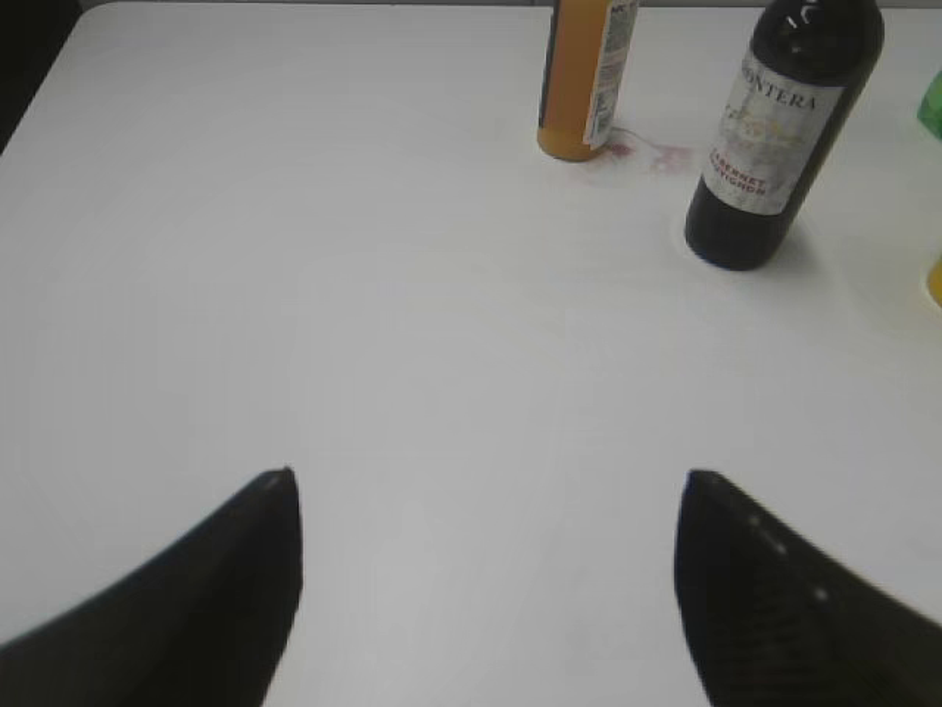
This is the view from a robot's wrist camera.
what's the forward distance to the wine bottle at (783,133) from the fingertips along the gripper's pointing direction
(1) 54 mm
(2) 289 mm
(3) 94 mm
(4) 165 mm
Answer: 2
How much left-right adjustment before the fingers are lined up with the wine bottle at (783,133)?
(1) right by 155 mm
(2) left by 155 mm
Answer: 1
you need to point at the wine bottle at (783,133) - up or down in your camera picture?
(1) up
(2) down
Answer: 1
